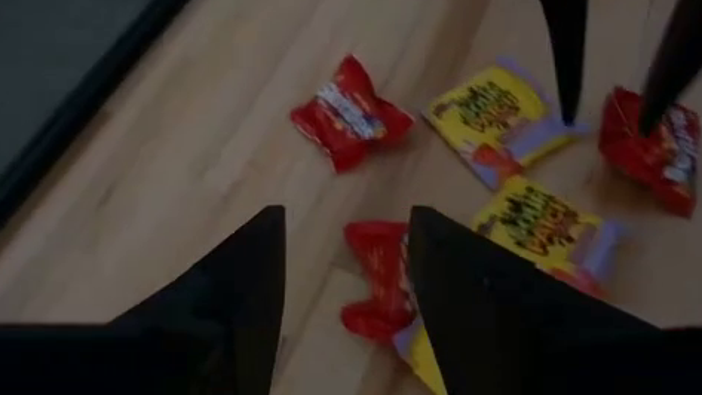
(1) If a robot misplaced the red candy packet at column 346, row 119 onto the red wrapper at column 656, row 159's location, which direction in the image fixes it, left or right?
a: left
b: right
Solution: a
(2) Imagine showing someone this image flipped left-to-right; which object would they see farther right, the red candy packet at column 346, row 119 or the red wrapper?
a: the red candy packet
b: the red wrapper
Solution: a
